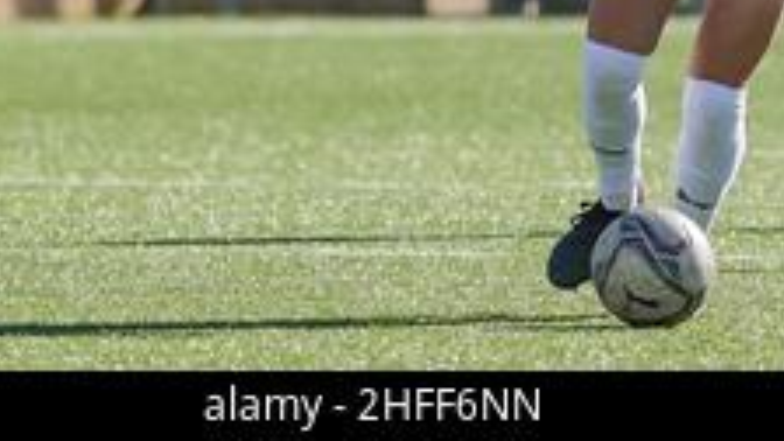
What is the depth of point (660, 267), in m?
10.211
